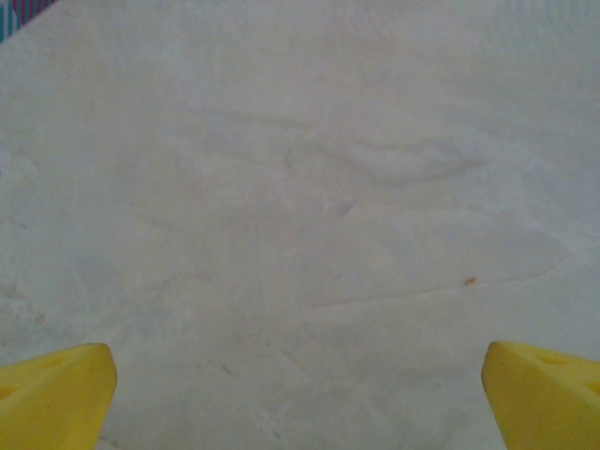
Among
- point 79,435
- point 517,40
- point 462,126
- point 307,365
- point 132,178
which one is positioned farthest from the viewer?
point 517,40

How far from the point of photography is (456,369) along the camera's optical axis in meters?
0.13

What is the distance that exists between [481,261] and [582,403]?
0.340 ft

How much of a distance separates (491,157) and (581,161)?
49mm

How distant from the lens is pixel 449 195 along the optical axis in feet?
0.60

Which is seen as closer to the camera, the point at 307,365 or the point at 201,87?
the point at 307,365

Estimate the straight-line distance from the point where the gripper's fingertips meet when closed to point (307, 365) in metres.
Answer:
0.04

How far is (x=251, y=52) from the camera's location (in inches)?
10.18

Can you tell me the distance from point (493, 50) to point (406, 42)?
0.06m

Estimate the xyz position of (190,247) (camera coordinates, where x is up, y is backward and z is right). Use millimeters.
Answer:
(-10, -162, -46)

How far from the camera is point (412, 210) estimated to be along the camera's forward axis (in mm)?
177

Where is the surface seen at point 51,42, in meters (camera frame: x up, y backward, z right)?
(0.132, -0.263, -0.176)

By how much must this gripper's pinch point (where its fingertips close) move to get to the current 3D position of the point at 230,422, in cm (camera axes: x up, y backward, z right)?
(-3.0, -2.9, -2.2)

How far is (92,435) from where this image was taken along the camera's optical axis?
85 millimetres

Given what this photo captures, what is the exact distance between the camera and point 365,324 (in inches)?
5.63

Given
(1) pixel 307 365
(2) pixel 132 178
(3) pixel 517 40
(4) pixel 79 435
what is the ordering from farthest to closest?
(3) pixel 517 40
(2) pixel 132 178
(1) pixel 307 365
(4) pixel 79 435

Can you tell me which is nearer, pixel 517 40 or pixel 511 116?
pixel 511 116

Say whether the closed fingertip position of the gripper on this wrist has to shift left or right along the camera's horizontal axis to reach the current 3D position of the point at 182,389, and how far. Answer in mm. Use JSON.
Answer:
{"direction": "left", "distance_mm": 40}

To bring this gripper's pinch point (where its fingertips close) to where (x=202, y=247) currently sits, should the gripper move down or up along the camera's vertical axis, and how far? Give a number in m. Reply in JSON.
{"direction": "up", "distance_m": 0.026}

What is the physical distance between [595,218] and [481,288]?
0.251ft

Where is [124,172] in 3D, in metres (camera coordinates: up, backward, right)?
(0.027, -0.188, -0.088)

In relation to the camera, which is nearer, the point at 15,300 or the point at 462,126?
the point at 15,300

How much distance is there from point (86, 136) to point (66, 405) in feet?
0.56

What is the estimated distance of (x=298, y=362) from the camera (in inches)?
5.28

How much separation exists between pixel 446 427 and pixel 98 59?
290 millimetres

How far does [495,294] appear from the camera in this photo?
151 mm

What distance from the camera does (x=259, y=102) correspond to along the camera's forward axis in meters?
0.22
